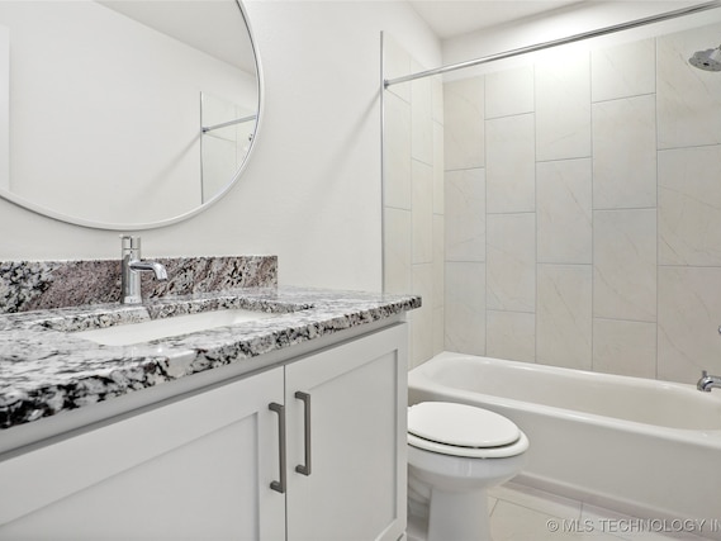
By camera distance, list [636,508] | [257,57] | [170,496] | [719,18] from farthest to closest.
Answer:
[719,18], [636,508], [257,57], [170,496]

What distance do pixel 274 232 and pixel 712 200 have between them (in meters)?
2.05

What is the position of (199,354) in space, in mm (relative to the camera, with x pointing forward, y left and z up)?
(556, 199, -104)

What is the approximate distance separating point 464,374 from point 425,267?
2.14ft

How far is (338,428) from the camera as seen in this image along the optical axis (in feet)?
2.80

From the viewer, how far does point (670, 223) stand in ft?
7.09

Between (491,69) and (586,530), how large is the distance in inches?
93.5

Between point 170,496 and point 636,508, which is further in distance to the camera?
point 636,508

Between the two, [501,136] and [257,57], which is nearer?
[257,57]

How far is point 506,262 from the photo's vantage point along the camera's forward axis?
2604 millimetres

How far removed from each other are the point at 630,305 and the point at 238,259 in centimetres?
202

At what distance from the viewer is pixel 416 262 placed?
8.10ft

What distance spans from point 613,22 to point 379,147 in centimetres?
149

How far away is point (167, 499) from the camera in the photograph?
0.55 meters

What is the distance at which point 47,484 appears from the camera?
17.2 inches

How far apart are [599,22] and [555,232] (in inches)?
46.0

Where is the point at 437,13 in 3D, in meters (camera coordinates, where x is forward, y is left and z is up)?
(2.52, -0.44, 1.47)

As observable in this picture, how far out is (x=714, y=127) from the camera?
6.71ft

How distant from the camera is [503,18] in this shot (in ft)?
8.45

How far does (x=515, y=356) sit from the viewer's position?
2.59 meters

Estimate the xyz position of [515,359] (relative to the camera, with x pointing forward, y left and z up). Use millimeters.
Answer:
(2595, -917, -525)

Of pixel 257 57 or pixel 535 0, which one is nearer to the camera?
pixel 257 57

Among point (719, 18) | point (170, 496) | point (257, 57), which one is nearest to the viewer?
point (170, 496)
